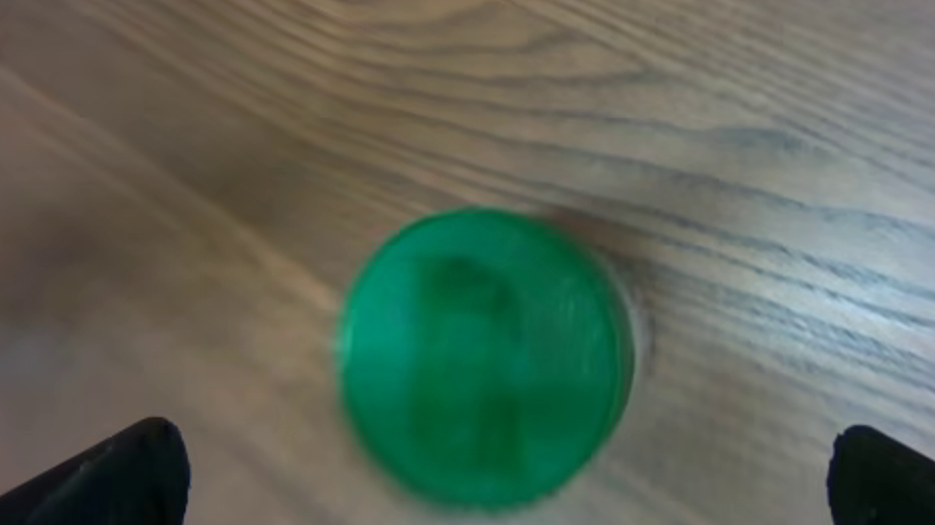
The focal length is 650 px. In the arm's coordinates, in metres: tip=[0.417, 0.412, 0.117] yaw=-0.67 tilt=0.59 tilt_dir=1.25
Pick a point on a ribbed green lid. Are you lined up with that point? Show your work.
Ribbed green lid: at (484, 324)
Where the gripper would land: (565, 412)
Gap right in the image ≈ -0.019 m
Gap up in the image ≈ 0.017 m
Image right, in the arm's axes = (cos(yaw), sin(yaw)) = (cos(-0.67), sin(-0.67)) = (0.784, -0.621)
Image up, in the arm's axes = (-sin(yaw), cos(yaw)) = (0.621, 0.784)
Move = gap right × image right + gap up × image up = -0.019 × (0.784, -0.621) + 0.017 × (0.621, 0.784) = (-0.004, 0.025) m
New position = tip + move = (0.417, 0.412) + (-0.004, 0.025) = (0.413, 0.437) m
Distance to move = √((-0.004)² + 0.025²) = 0.025 m
Lined up (within 0.02 m)? 0.025 ≥ 0.02, so no
